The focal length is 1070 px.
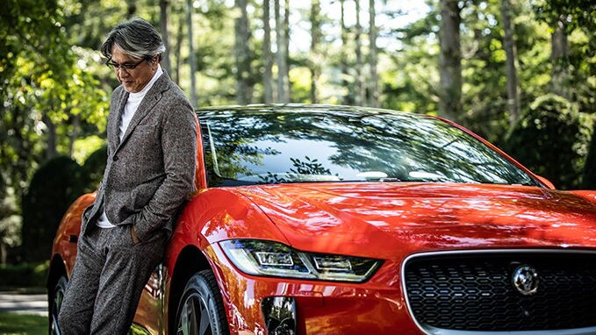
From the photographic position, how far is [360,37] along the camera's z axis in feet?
141

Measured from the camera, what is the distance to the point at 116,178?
4.86 m

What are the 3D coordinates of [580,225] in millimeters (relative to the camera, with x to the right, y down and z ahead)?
(1089, 225, 4121)

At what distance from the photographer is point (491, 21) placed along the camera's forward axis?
3750 cm

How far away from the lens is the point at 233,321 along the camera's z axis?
3.97m

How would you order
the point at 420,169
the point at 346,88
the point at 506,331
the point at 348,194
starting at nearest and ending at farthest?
the point at 506,331 → the point at 348,194 → the point at 420,169 → the point at 346,88

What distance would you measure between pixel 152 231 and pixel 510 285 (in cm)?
164

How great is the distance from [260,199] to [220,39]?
48746mm

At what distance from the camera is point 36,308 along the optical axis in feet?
52.4

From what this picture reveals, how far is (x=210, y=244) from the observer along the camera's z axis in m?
4.21

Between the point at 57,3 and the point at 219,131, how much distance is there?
7581mm

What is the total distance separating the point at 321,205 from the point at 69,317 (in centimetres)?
149

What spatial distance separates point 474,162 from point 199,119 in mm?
1433

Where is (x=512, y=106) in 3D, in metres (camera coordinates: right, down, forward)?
(5.57, -1.59, 27.81)

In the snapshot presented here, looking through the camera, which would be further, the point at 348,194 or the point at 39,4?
the point at 39,4

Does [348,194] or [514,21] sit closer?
[348,194]

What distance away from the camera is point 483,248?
149 inches

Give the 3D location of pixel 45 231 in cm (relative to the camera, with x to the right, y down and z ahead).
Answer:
(-608, 153, 2573)

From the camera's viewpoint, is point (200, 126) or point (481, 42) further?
point (481, 42)

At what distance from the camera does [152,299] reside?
4898mm

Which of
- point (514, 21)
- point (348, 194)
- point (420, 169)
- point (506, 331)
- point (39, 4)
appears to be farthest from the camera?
point (514, 21)

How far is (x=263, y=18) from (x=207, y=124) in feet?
104

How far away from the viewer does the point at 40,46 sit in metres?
12.7
